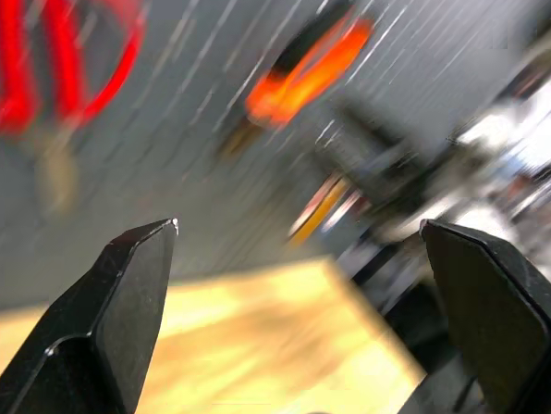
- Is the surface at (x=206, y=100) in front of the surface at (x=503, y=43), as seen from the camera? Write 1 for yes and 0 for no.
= 1
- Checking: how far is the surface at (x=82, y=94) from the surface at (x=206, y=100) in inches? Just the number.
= 3.5
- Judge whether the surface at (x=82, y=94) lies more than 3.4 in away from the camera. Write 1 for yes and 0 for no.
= 1
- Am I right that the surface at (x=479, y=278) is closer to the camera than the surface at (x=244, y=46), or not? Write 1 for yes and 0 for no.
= 1
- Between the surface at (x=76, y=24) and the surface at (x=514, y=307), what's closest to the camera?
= surface at (x=514, y=307)
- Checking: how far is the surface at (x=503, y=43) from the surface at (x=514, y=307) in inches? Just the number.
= 24.5
